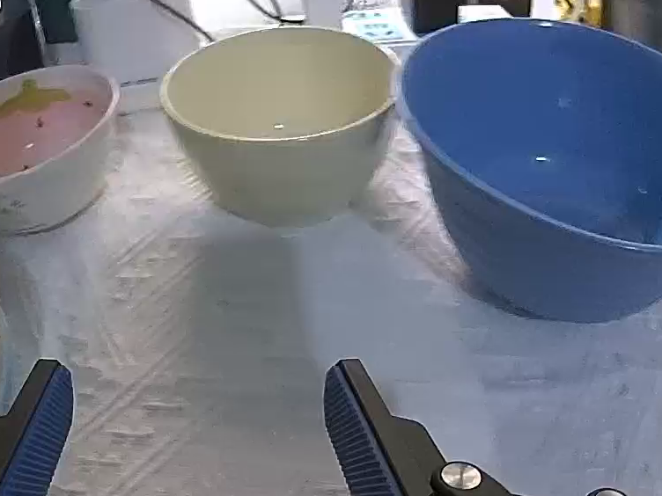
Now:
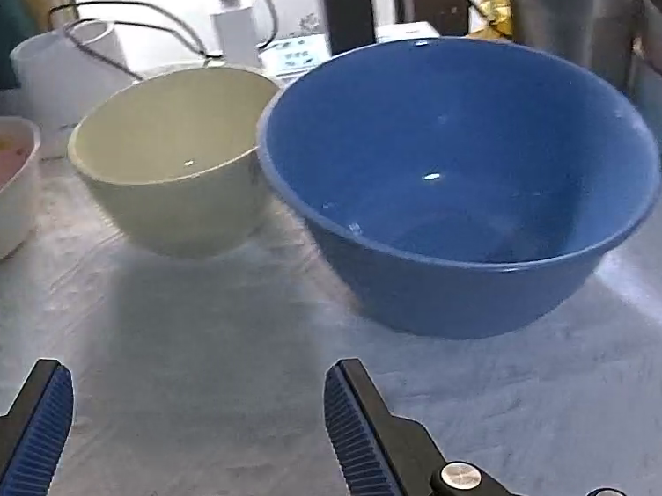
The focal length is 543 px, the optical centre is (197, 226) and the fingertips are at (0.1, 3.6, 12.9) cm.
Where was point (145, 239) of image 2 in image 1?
[237, 203]
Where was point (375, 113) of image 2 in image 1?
[492, 88]
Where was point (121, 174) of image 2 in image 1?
[224, 128]
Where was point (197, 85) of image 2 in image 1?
[306, 42]
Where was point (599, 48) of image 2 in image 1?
out of view
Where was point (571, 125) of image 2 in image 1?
out of view
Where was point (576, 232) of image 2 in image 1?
out of view
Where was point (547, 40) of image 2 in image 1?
[642, 36]
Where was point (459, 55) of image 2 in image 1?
[577, 41]
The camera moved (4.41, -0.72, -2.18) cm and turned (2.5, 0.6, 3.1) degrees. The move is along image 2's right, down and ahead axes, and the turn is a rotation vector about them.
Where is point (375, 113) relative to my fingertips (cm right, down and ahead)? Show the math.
Match in image 1: (492, 88)
Lens distortion: too large to triangulate
Depth ≈ 25.7 cm
Right of the camera ≈ 8.9 cm
Down from the camera ≈ -5.7 cm
Offset = (right, down, depth) - fingertips = (8.9, -5.7, 25.7) - (0.1, 3.6, 12.9) = (8.8, -9.3, 12.8) cm
Would closing now pinch that exact spot? no
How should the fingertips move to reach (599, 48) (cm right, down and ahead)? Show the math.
Match in image 1: out of view, so can't triangulate
Depth ≈ 22.2 cm
Right of the camera ≈ 21.7 cm
Down from the camera ≈ -9.6 cm
Offset = (right, down, depth) - fingertips = (21.7, -9.6, 22.2) - (0.1, 3.6, 12.9) = (21.6, -13.2, 9.3) cm
Would closing now pinch that exact spot? no
